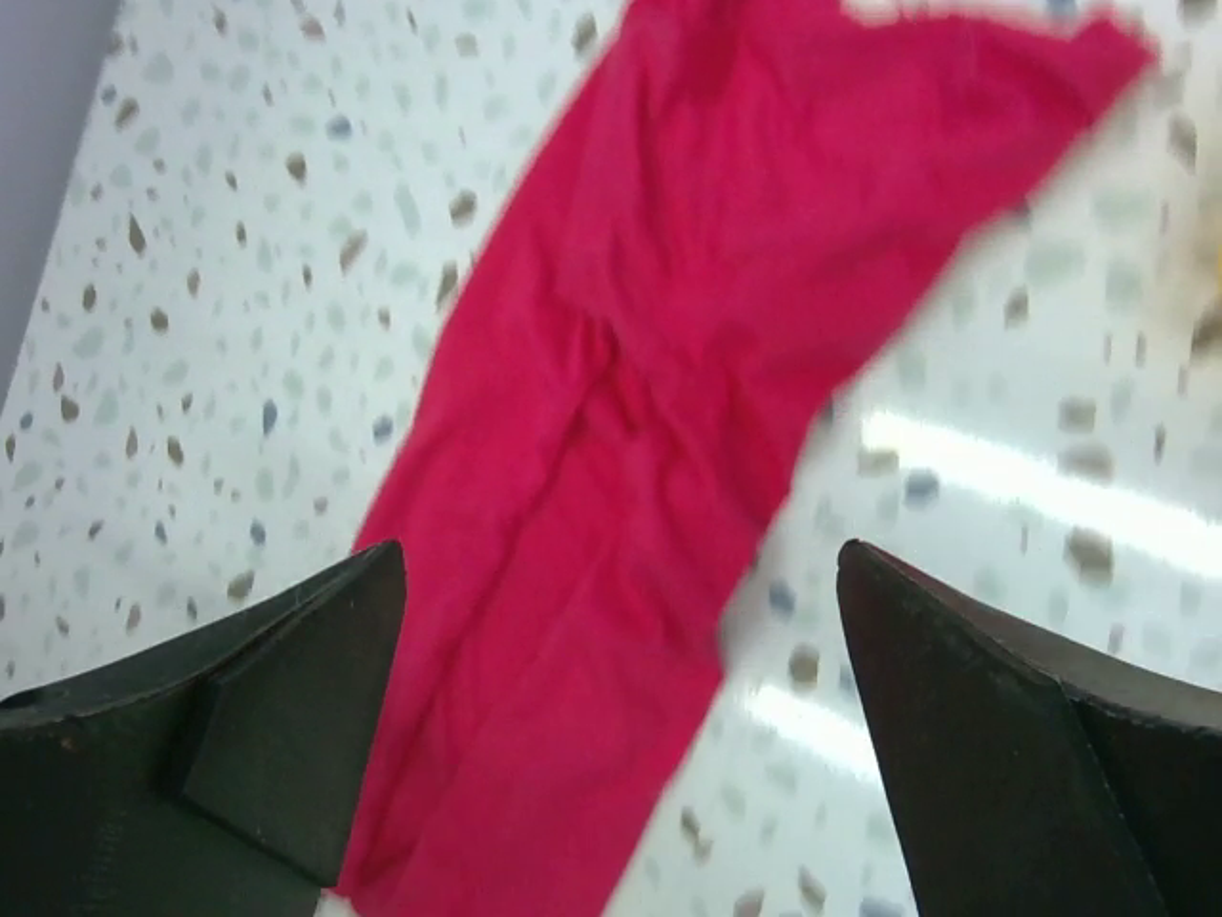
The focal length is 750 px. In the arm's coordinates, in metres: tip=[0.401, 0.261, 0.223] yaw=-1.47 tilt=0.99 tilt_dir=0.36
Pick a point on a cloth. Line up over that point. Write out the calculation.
Cloth: pixel (766, 172)
Spot straight below the gripper: (795, 538)
Offset right in the image ≈ -0.009 m
Offset up in the image ≈ 0.173 m
Image right, in the arm's axes = (cos(yaw), sin(yaw)) = (cos(-1.47), sin(-1.47)) = (0.101, -0.995)
Image up, in the arm's axes = (-sin(yaw), cos(yaw)) = (0.995, 0.101)
Move = offset right * image right + offset up * image up = -0.009 * (0.101, -0.995) + 0.173 * (0.995, 0.101) = (0.171, 0.026) m
Target = tip + move = (0.401, 0.261) + (0.171, 0.026) = (0.572, 0.287) m
Length of the move = sqrt(0.171^2 + 0.026^2) = 0.173 m
Lined up before moving (within 0.02 m)? 0.173 >= 0.02, so no
